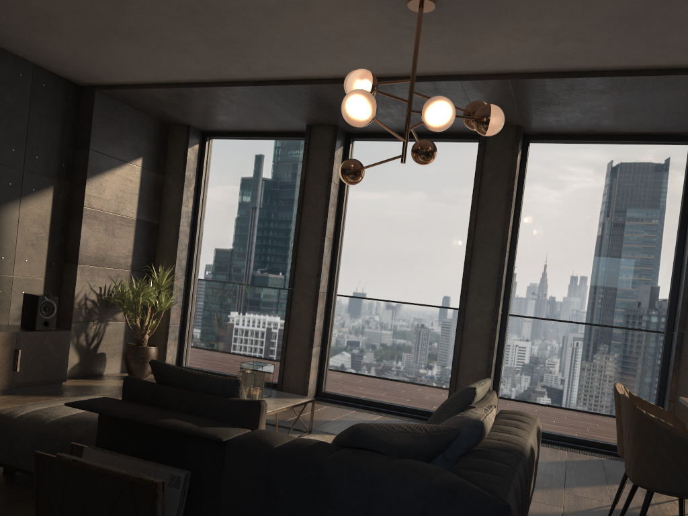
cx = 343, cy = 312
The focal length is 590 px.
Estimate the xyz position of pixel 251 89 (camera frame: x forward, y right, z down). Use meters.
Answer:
(5.54, -0.86, -2.08)

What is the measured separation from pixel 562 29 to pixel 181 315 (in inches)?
207

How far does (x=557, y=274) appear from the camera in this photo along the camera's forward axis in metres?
5.83

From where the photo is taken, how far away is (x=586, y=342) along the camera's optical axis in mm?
5725

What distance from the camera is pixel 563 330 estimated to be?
5805 millimetres

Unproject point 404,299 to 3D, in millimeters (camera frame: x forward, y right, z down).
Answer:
(6391, 655, -141)

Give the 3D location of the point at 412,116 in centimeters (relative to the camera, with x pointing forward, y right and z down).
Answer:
(579, 67, -191)

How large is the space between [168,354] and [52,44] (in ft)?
11.6

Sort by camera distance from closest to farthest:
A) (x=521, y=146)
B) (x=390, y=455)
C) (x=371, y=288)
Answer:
1. (x=390, y=455)
2. (x=521, y=146)
3. (x=371, y=288)

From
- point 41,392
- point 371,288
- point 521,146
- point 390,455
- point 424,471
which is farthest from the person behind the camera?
point 371,288

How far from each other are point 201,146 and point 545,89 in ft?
14.0

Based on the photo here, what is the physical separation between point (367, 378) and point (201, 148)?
3501mm

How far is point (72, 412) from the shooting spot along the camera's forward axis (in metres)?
3.35

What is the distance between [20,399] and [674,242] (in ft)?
19.7

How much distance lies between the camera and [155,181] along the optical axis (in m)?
7.11

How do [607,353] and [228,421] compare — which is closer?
[228,421]

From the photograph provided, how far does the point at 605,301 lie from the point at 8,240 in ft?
18.7

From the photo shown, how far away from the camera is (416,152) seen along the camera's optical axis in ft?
14.1

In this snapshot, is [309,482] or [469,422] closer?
[309,482]

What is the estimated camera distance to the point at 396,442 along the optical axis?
2.40m

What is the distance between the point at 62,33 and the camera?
4829 millimetres

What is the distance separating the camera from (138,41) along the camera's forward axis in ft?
15.8

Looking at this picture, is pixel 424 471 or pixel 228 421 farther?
pixel 228 421
